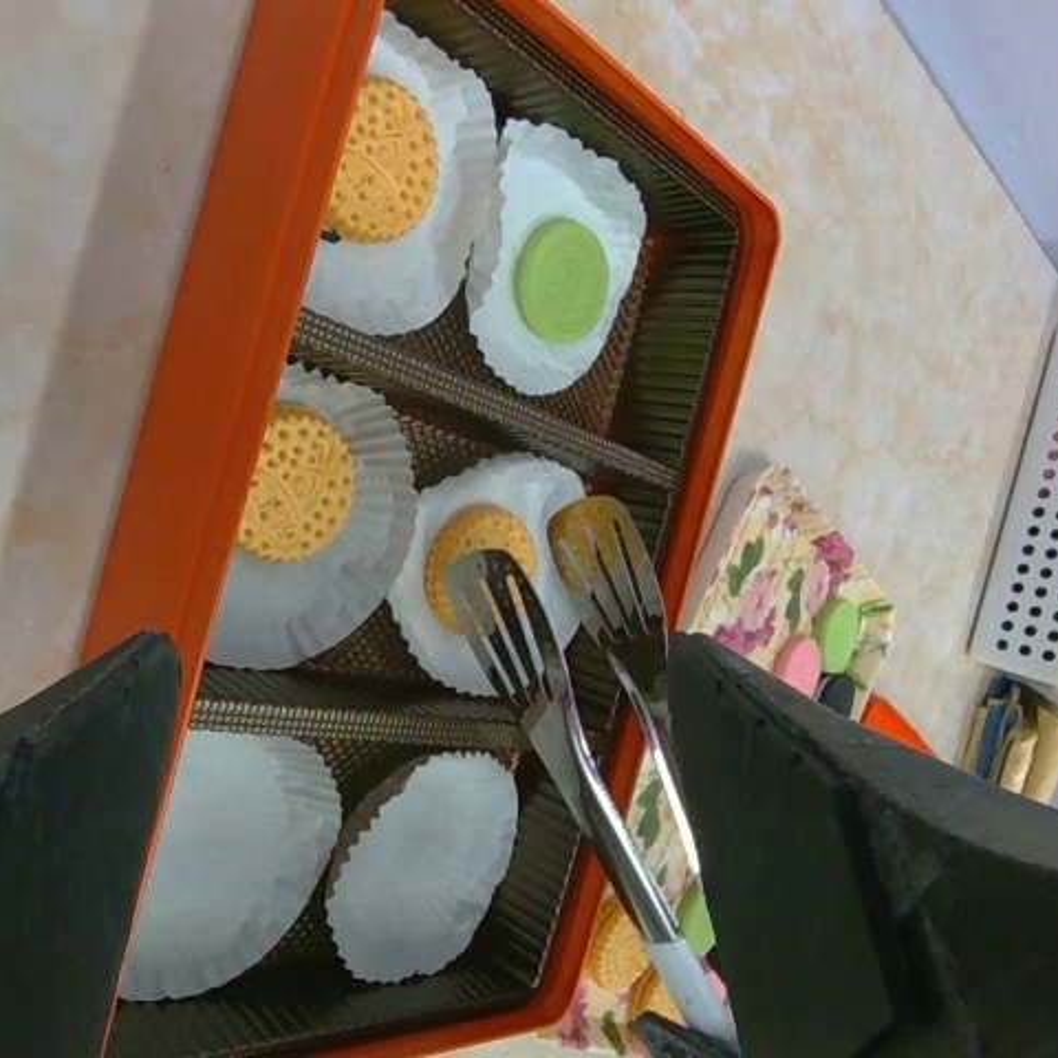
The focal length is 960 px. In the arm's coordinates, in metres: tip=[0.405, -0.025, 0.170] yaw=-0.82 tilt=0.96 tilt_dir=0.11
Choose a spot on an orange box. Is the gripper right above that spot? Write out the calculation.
Orange box: pixel (230, 331)
Going straight down, the gripper lands at: (64, 532)
Error right in the image ≈ 0.030 m
Error up in the image ≈ 0.054 m
Image right, in the arm's axes = (cos(yaw), sin(yaw)) = (cos(-0.82), sin(-0.82)) = (0.682, -0.731)
Image up, in the arm's axes = (-sin(yaw), cos(yaw)) = (0.731, 0.682)
Move = error right × image right + error up × image up = 0.030 × (0.682, -0.731) + 0.054 × (0.731, 0.682) = (0.060, 0.015) m
New position = tip + move = (0.405, -0.025) + (0.060, 0.015) = (0.465, -0.010) m
Distance to move = √(0.060² + 0.015²) = 0.062 m
Lined up (within 0.02 m)? 0.062 ≥ 0.02, so no
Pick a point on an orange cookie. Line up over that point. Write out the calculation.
Orange cookie: pixel (472, 536)
Going straight down, the gripper lands at: (64, 532)
Error right in the image ≈ 0.138 m
Error up in the image ≈ -0.014 m
Image right, in the arm's axes = (cos(yaw), sin(yaw)) = (cos(-0.82), sin(-0.82)) = (0.682, -0.731)
Image up, in the arm's axes = (-sin(yaw), cos(yaw)) = (0.731, 0.682)
Move = error right × image right + error up × image up = 0.138 × (0.682, -0.731) + (-0.014) × (0.731, 0.682) = (0.084, -0.110) m
New position = tip + move = (0.405, -0.025) + (0.084, -0.110) = (0.489, -0.135) m
Distance to move = √(0.084² + (-0.110)²) = 0.138 m
Lined up already (within 0.02 m)? 0.138 ≥ 0.02, so no
